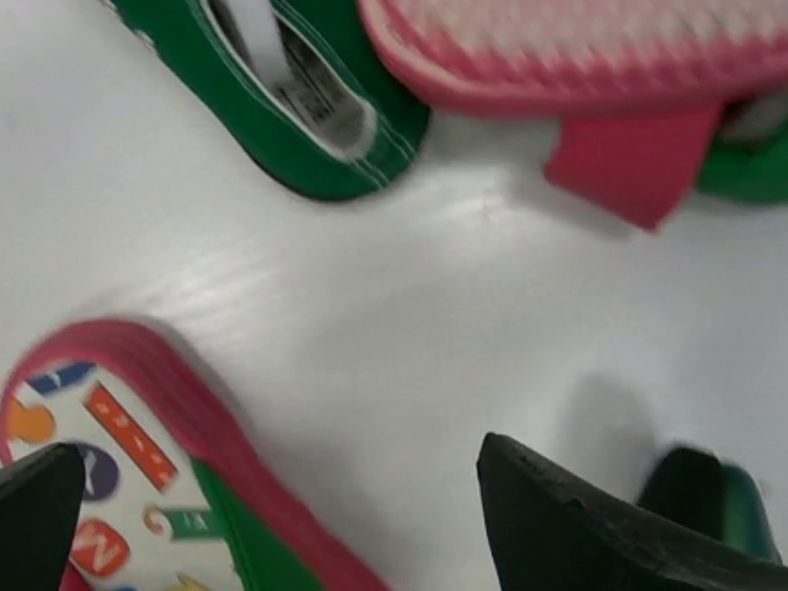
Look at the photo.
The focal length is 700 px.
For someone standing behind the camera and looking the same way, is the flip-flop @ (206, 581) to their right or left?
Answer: left
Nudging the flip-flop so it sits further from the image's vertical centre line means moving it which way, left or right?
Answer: left
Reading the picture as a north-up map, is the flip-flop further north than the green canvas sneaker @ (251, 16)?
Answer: no
